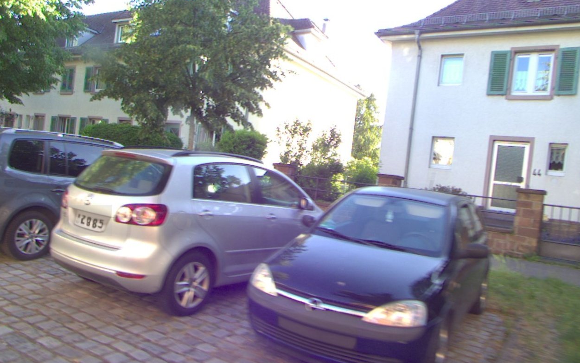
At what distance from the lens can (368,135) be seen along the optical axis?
3803cm

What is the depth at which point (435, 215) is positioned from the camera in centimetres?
459

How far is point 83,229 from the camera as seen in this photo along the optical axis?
4.47 m

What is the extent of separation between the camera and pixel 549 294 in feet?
19.7

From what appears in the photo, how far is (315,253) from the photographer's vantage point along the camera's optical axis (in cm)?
387

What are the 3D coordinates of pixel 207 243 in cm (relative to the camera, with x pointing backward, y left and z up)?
(-456, 82, -59)

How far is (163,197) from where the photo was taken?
168 inches

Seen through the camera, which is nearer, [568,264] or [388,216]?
[388,216]

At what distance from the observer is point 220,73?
1110 centimetres

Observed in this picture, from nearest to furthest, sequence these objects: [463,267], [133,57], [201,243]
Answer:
[463,267] → [201,243] → [133,57]

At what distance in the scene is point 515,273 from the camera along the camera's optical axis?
797 centimetres

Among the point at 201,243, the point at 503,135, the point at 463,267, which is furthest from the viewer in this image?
the point at 503,135

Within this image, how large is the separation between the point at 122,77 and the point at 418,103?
32.2 ft

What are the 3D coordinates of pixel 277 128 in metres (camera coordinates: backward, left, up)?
(-17.00, 0.45, 1.88)

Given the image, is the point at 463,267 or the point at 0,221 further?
the point at 0,221

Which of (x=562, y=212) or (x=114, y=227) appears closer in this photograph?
(x=114, y=227)

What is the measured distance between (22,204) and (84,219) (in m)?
1.91

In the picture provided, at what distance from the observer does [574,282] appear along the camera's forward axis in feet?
24.3

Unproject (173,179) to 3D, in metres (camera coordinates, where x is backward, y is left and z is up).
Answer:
(-4.38, 1.12, 0.01)

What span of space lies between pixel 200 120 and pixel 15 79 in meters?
11.0

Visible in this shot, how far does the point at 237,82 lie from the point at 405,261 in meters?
8.95

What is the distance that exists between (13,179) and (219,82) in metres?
5.29

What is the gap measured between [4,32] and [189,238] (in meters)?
15.9
